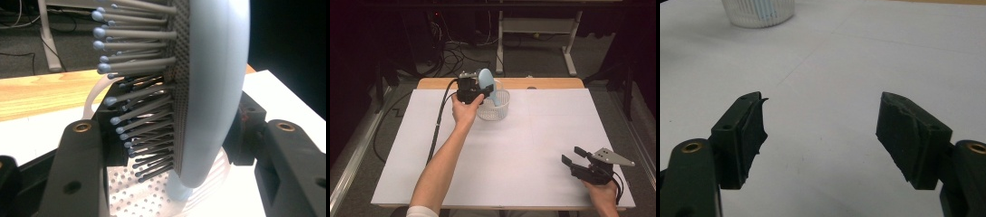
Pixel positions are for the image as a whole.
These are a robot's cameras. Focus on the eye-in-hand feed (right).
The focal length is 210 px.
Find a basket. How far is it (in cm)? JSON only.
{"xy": [757, 9], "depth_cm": 31.6}
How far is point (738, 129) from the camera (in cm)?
7.1
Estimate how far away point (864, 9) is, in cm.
35.6
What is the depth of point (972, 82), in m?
0.199
